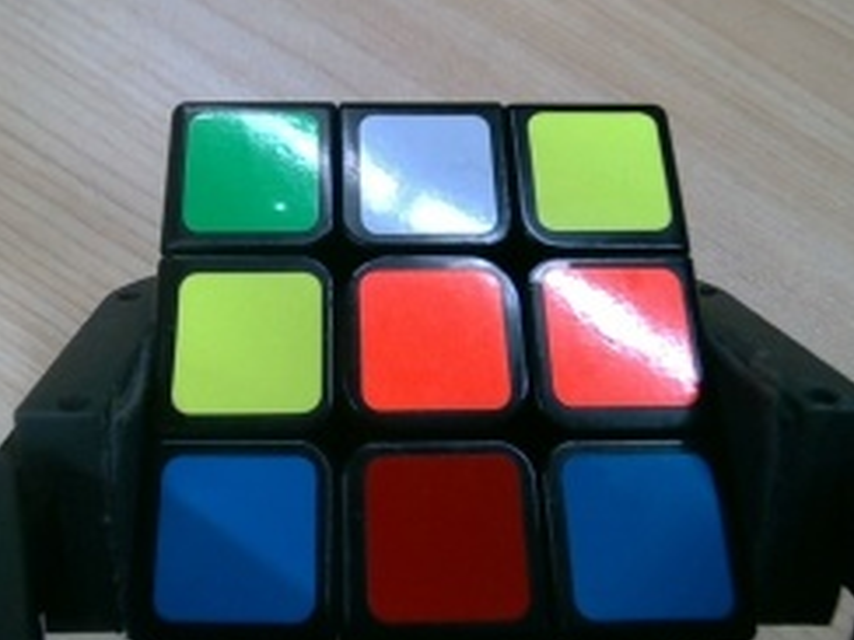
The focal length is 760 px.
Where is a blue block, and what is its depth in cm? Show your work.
Location: (236, 561)
Opposite edges: (238, 456), (238, 624)
Span in pixels = 624 − 456 = 168 px
Physical span ≈ 1.4 cm
Depth = focal length × physical span ÷ span in pixels = 760 × 1.4 ÷ 168 = 6.3 cm
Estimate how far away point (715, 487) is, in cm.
7.0
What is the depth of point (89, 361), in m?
0.075
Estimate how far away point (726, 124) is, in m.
0.154
